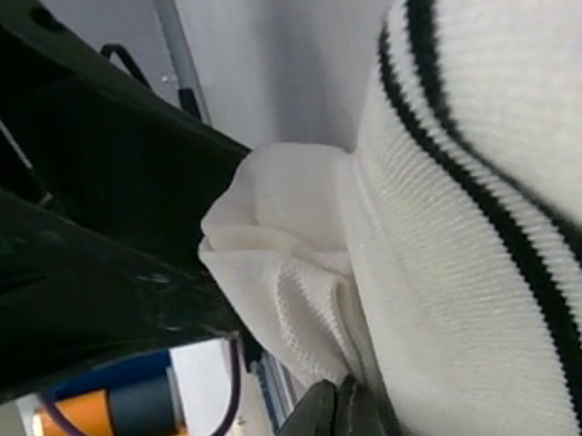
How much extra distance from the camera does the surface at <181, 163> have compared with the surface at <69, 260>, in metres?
0.039 m

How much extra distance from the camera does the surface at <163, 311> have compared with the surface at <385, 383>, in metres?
0.028 m

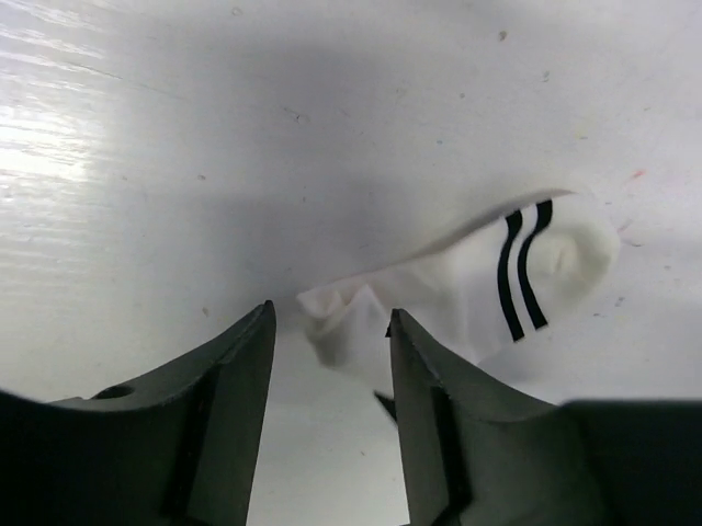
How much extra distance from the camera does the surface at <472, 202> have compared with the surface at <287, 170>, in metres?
0.031 m

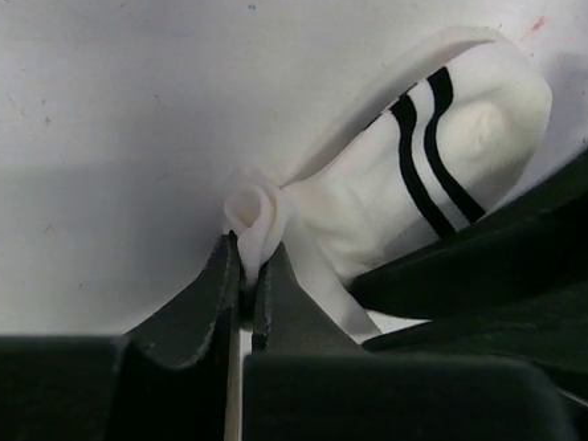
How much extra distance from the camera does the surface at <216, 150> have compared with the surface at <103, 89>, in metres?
0.023 m

